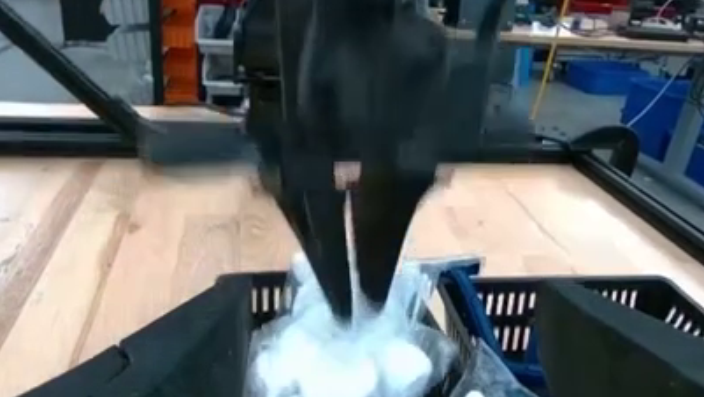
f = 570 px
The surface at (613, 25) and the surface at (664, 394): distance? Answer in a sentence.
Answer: Measured point to point, the surface at (613, 25) and the surface at (664, 394) are 2.809 metres apart.
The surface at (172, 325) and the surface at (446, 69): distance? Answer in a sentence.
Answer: Measured point to point, the surface at (172, 325) and the surface at (446, 69) are 0.143 metres apart.
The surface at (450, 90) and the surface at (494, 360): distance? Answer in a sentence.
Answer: Measured point to point, the surface at (450, 90) and the surface at (494, 360) are 0.108 metres apart.
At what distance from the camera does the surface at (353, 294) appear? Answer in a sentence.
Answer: From where the picture was taken, the surface at (353, 294) is about 0.269 metres away.
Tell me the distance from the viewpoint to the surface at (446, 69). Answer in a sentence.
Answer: The camera's distance to the surface at (446, 69) comes out to 0.195 metres.
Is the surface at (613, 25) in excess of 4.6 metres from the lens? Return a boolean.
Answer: false
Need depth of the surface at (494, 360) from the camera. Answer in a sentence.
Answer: Looking through the camera, the surface at (494, 360) is about 0.226 metres away.
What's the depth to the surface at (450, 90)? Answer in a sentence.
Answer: The surface at (450, 90) has a depth from the camera of 0.198 metres.
